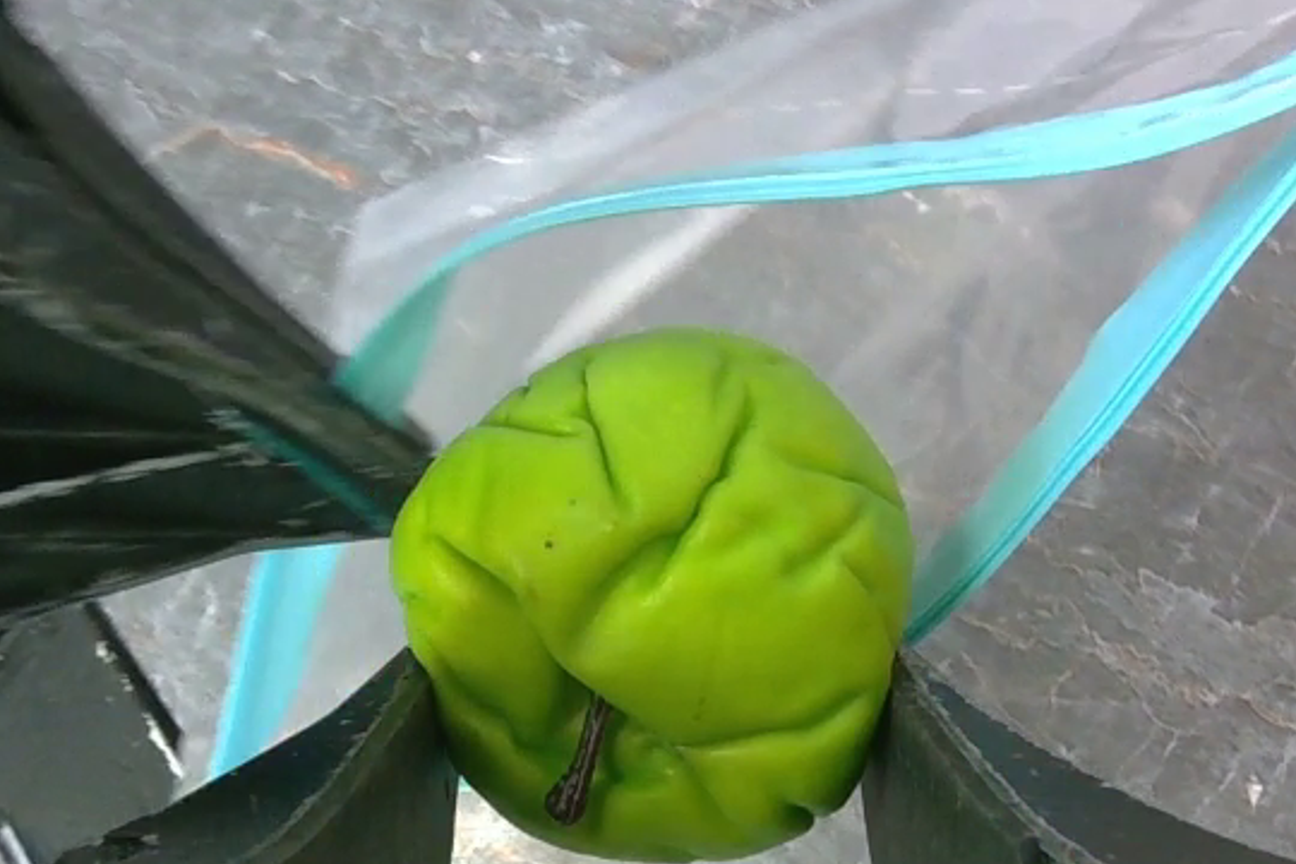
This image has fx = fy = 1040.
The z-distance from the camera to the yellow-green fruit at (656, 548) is 11cm.
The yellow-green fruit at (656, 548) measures 6cm across.
